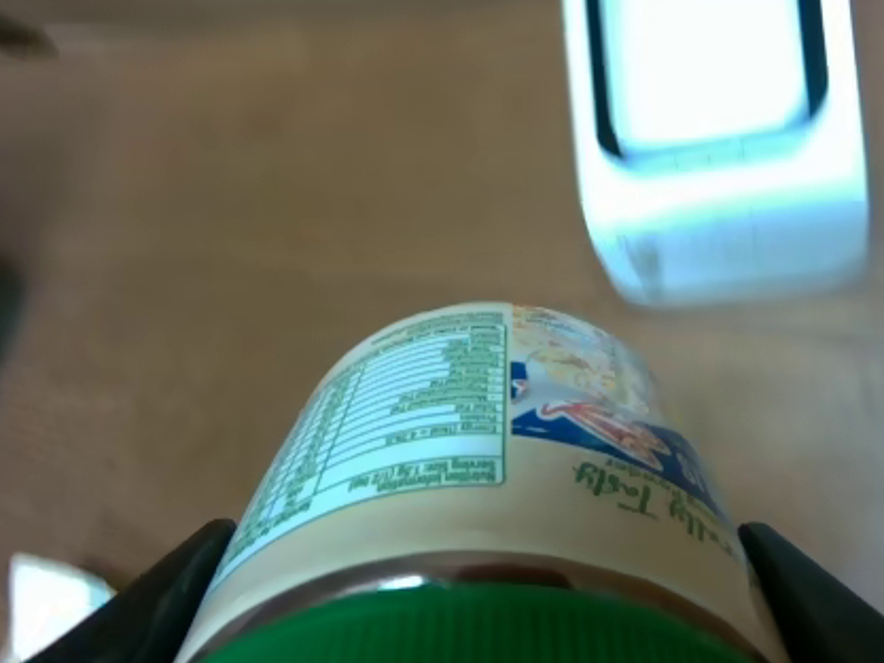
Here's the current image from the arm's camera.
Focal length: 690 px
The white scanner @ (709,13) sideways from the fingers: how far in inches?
2.5 inches to the right

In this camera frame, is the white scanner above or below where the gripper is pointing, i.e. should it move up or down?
up

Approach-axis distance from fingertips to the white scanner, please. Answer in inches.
6.5 inches

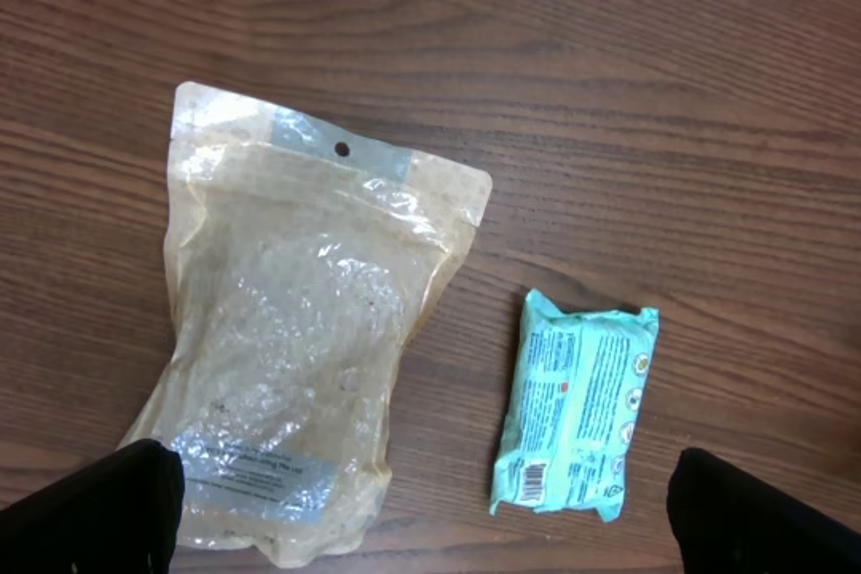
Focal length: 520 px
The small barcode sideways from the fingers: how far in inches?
2.5 inches to the right

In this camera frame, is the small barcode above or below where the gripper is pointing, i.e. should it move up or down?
down

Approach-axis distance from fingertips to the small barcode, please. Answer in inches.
5.5 inches

